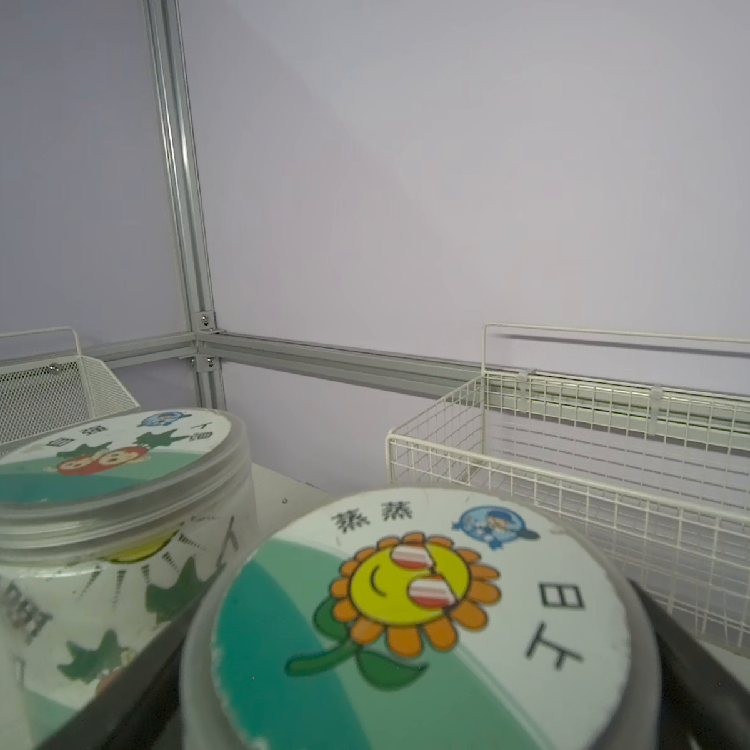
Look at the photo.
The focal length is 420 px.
The separation between the fingertips and the sunflower lid at [420, 618] measures 3.3 cm.
